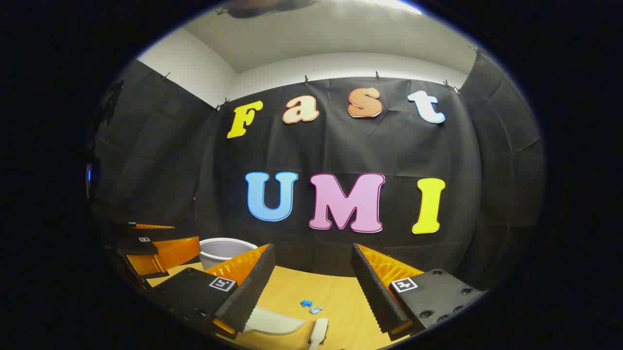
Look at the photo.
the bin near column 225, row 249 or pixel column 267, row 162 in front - the bin near column 225, row 249
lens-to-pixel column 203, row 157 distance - 84.9 centimeters
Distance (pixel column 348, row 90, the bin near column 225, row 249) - 111.6 centimeters
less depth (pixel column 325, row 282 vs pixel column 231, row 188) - pixel column 325, row 282
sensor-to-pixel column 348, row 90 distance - 77.0 centimeters
